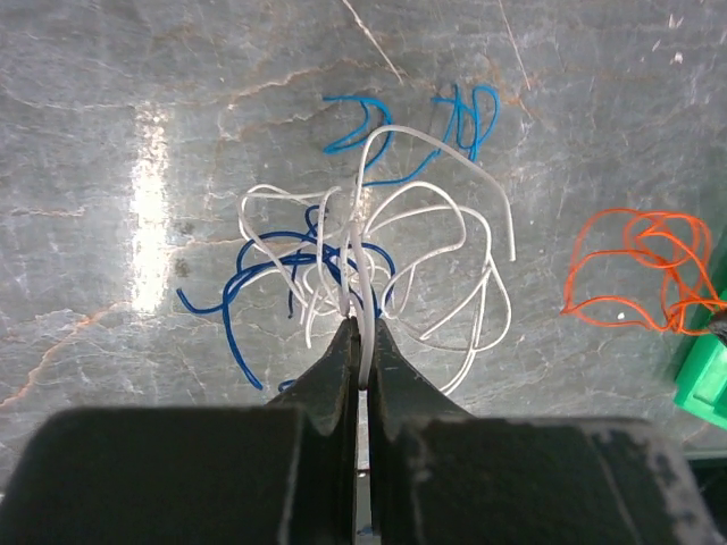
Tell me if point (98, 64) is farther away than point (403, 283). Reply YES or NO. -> NO
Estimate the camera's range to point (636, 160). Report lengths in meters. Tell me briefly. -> The camera is 0.335 metres from point (636, 160).
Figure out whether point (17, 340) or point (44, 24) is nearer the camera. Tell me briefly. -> Looks like point (44, 24).
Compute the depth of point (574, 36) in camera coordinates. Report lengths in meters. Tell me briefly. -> Looks like 0.290 metres.
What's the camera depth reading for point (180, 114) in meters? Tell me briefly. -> The camera is 0.243 metres from point (180, 114).
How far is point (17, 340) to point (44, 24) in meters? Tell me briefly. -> That's roughly 0.172 metres.
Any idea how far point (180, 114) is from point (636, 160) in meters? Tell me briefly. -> About 0.320 metres.
